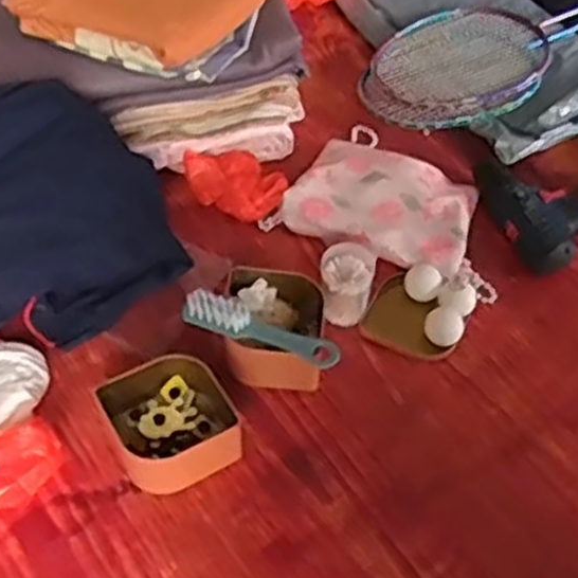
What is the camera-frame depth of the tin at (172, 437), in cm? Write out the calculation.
Opposite edges: (141, 364), (199, 483)
True size across the view ≈ 11.9 cm
Size in the image = √((199 − 141)² + (483 − 364)²) = 132 px
Focal length ≈ 850 px
Depth = focal length × true size / size in the image = 850 × 11.9 / 132 = 76.6 cm
